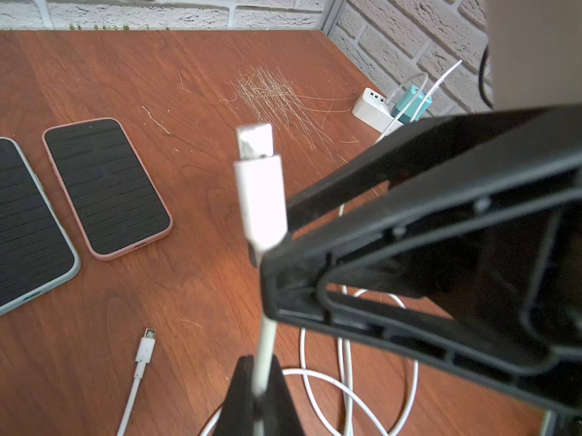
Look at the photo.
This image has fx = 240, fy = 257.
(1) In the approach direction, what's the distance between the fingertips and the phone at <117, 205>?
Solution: Approximately 15.7 centimeters
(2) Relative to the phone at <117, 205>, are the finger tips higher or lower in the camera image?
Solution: Lower
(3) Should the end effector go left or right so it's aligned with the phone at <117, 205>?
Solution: Left
